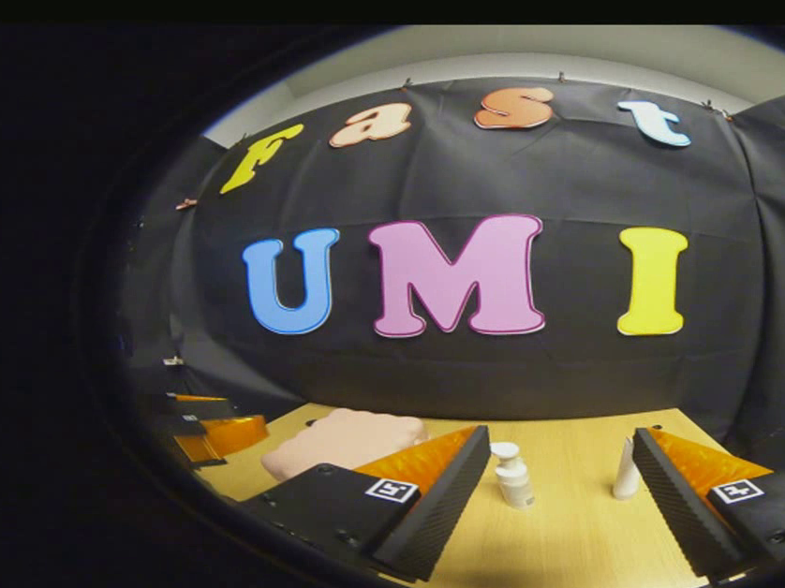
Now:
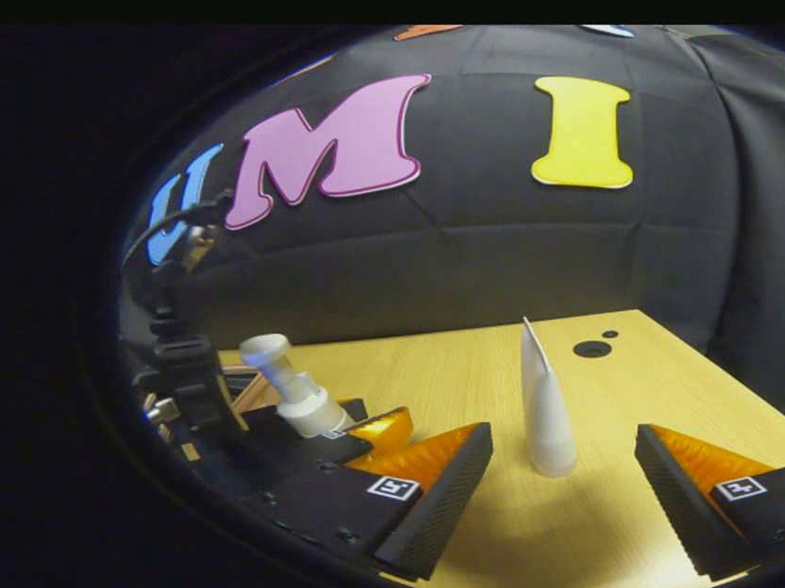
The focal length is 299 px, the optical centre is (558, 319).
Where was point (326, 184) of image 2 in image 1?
[474, 322]
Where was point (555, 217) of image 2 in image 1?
[629, 353]
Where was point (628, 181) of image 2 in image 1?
[679, 326]
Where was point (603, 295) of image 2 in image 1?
[655, 399]
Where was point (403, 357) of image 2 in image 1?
[517, 438]
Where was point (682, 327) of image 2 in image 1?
[709, 417]
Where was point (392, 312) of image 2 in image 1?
[510, 406]
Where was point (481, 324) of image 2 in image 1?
[571, 418]
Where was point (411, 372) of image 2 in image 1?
[527, 449]
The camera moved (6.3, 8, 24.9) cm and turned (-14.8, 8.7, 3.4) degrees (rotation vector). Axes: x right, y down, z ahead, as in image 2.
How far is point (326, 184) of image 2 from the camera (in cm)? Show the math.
In image 1: (474, 322)
Lens distortion: too large to triangulate
Depth by eye ≈ 28.5 cm
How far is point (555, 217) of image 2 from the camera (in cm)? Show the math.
In image 1: (629, 353)
Lens distortion: too large to triangulate
Depth by eye ≈ 42.9 cm
